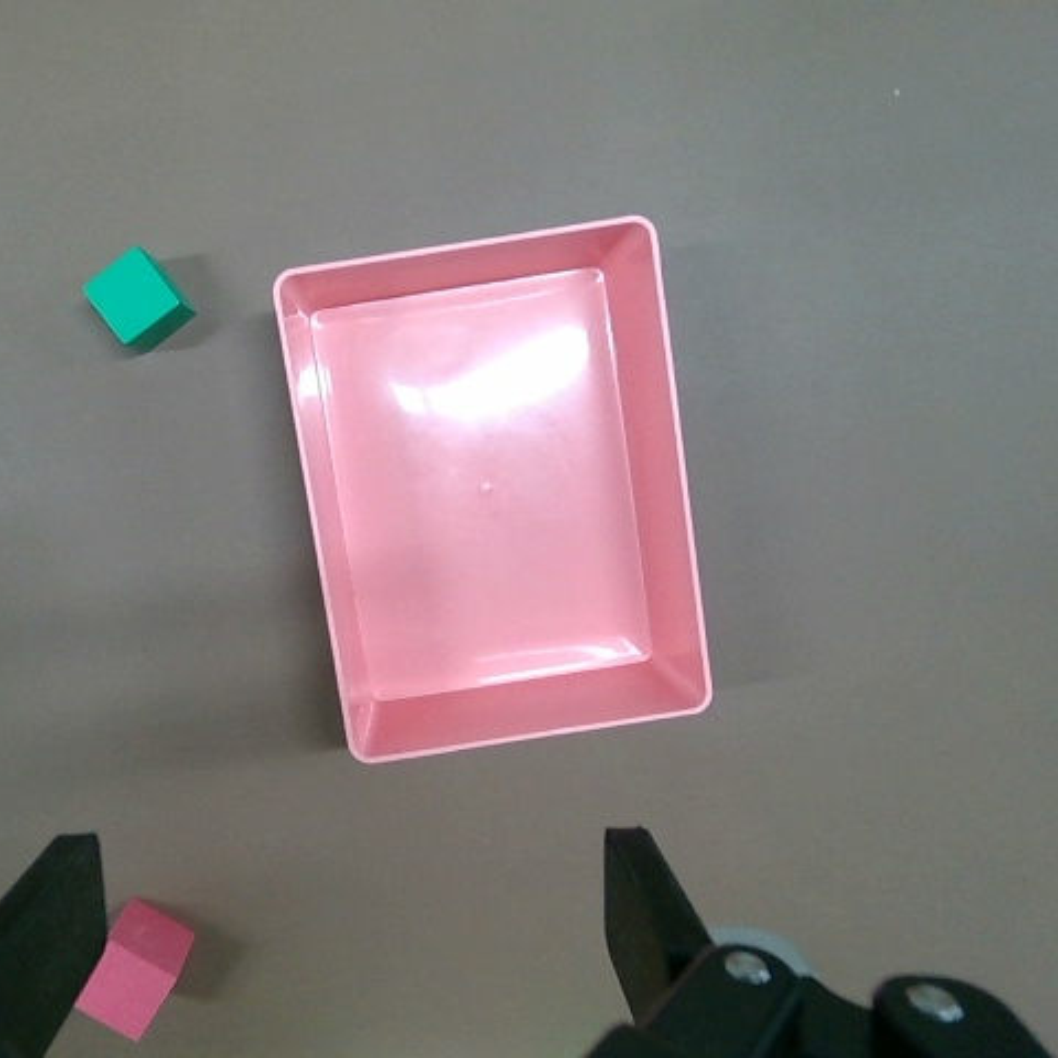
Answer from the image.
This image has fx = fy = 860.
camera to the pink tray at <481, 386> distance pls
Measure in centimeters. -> About 62.8 cm.
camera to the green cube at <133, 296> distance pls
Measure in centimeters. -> About 57.8 cm.
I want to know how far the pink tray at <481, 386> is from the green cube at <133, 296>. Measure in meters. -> About 0.251 m.
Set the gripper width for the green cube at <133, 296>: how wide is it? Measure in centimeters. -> About 5.3 cm.
